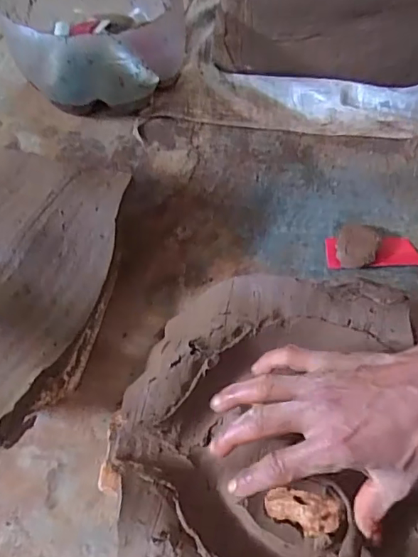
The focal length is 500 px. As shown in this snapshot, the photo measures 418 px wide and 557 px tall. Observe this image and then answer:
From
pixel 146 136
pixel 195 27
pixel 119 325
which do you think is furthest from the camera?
pixel 195 27

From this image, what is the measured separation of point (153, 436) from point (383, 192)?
1.395 feet

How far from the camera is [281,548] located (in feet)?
1.217

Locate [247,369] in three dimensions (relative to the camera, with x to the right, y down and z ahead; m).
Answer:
(0.034, 0.081, 0.443)

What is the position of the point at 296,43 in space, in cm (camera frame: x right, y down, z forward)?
(12.4, -33.1, 70.7)

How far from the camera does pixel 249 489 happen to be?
1.166ft

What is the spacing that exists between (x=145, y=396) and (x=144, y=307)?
0.139 metres

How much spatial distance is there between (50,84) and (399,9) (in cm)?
46.7

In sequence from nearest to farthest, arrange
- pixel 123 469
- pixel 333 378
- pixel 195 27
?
pixel 333 378
pixel 123 469
pixel 195 27

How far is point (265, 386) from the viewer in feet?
1.224

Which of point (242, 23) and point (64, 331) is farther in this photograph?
point (242, 23)

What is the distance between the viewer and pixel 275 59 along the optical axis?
74.4 centimetres

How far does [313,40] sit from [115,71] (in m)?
0.277

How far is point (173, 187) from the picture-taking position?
649mm

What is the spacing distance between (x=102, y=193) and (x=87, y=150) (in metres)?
0.172

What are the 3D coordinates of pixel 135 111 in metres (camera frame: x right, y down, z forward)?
(-0.103, -0.234, 0.709)

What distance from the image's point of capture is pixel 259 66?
2.497 ft

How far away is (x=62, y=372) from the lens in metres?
0.466

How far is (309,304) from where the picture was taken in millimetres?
459

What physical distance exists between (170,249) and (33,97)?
0.342 meters

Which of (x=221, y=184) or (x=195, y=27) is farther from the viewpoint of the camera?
(x=195, y=27)

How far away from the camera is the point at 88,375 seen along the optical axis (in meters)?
0.508

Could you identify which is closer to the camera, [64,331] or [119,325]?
[64,331]
